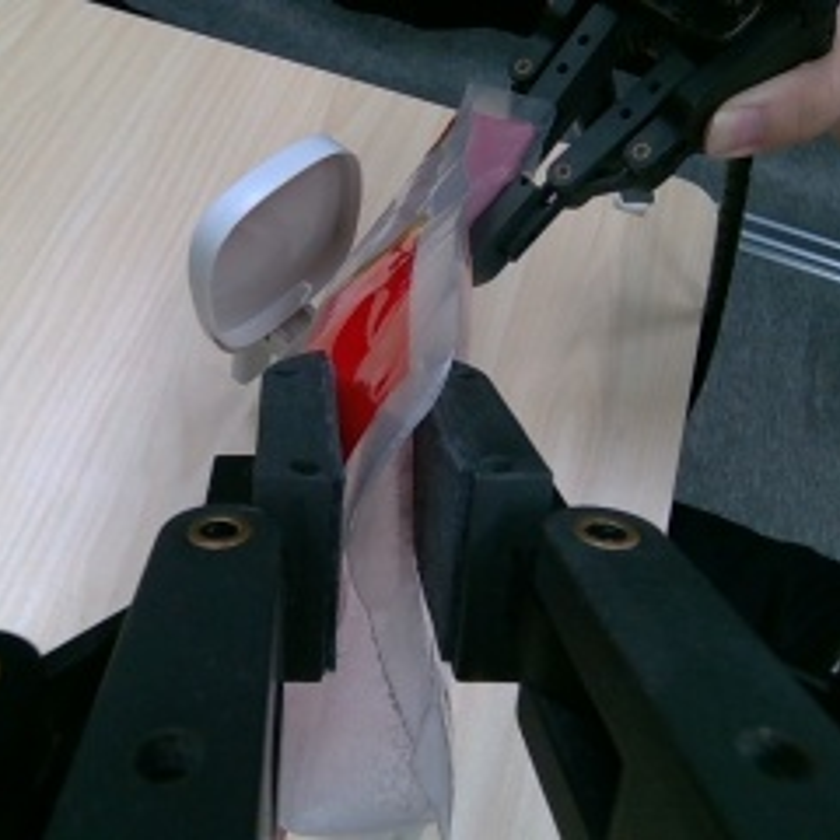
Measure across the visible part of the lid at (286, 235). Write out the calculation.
Physical span ≈ 7.7 cm
Opposite edges: (201, 321), (357, 165)
Span in the image = √((357 − 201)² + (321 − 165)²) = 221 px
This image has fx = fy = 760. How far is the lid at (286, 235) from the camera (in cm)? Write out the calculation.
Depth = focal length × physical span / span in the image = 760 × 7.7 / 221 = 26.5 cm
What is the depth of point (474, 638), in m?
0.088
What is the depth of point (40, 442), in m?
0.389
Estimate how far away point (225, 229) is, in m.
0.236
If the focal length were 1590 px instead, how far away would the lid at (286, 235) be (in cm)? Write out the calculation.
Depth = focal length × physical span / span in the image = 1590 × 7.7 / 221 = 55.4 cm
